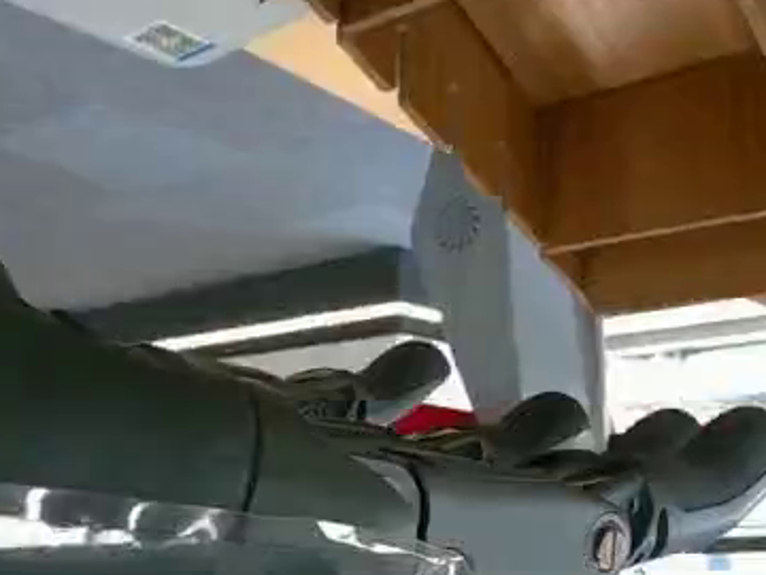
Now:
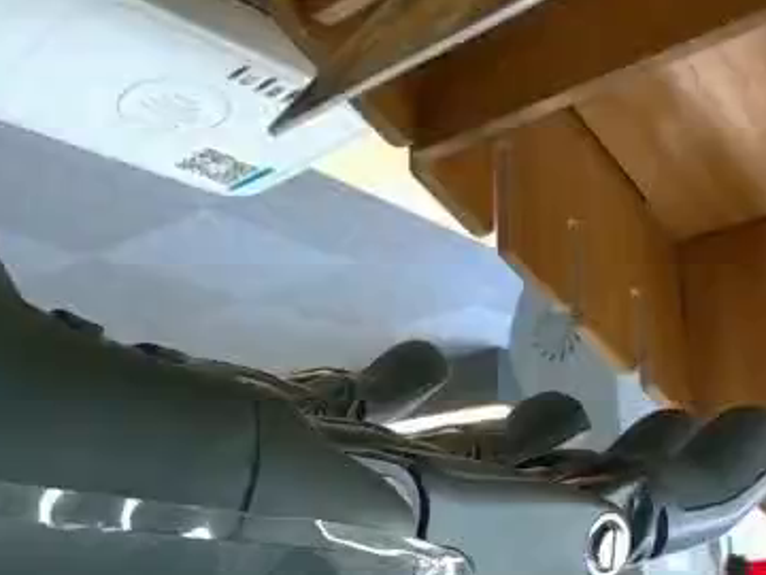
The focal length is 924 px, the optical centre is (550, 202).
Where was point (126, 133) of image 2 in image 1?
[95, 8]
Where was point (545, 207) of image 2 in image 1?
[434, 74]
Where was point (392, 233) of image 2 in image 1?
[296, 127]
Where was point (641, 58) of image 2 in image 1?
out of view
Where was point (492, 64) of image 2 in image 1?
out of view
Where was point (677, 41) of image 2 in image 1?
out of view
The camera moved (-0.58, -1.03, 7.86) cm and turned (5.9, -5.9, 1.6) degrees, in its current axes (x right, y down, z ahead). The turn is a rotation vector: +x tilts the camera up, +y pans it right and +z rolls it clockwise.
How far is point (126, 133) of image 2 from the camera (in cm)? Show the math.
Match in image 1: (95, 8)
Lens distortion: small
Without the rotation = (95, 8) rotated by (-5.9, 5.9, -1.6) degrees = (210, 122)
Disparity in x = 210 - 126 = 84 px
Pixels from centre = 210 - 550 = -340 px
Depth = (focal length * move right - pixels from centre * move ahead) / disparity = (924 * (-0.58) - (-340) * 7.86) / 84 = (-535.92 - (-2672.4)) / 84 = 2136.48 / 84 = 25.4 cm
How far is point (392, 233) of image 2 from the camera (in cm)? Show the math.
Match in image 1: (296, 127)
Lens distortion: small
Without the rotation = (296, 127) rotated by (-5.9, 5.9, -1.6) degrees = (396, 229)
Disparity in x = 396 - 392 = 4 px, too small to triangulate
Depth by eye ≈ 243.4 cm
